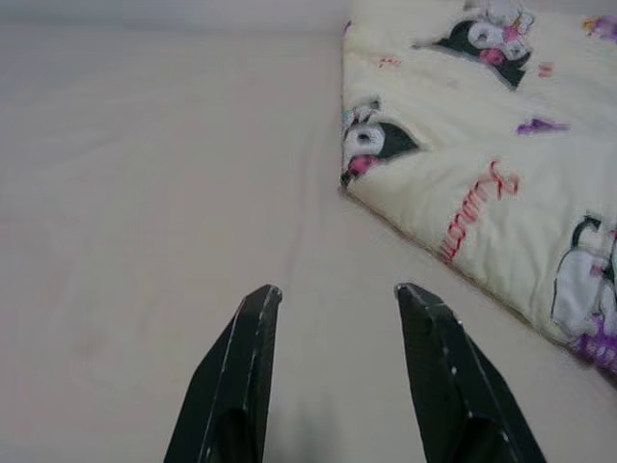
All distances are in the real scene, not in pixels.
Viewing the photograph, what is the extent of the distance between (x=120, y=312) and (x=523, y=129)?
0.605 meters

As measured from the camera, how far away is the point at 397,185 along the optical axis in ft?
1.614

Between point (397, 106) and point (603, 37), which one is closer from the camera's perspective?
point (397, 106)

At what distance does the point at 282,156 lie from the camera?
61.7cm

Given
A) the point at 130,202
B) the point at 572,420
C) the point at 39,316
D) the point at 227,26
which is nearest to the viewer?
the point at 572,420

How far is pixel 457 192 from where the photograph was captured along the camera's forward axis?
0.462m

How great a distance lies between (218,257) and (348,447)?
10.13 inches

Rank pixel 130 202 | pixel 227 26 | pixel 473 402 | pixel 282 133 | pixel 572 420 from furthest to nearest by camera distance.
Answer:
pixel 227 26 → pixel 282 133 → pixel 130 202 → pixel 572 420 → pixel 473 402

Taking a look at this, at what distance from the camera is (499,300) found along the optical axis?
448 mm

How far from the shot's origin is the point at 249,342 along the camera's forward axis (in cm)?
8.0

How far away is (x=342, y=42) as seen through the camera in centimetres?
84.6

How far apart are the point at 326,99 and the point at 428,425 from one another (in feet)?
2.310

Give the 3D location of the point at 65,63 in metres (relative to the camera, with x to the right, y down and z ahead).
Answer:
(-0.518, -0.354, 0.826)

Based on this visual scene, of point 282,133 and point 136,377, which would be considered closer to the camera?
point 136,377

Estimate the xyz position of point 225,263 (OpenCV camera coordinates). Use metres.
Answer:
(-0.105, 0.039, 0.482)

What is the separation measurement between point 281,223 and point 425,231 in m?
0.183

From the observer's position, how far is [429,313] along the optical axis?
90 mm

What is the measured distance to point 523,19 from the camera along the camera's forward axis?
2.597ft

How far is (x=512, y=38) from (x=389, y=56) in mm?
248

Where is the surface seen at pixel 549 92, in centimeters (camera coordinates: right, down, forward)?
(40.4, -23.6, 66.7)

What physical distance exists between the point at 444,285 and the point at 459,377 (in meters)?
0.409

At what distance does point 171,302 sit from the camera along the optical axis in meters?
0.447
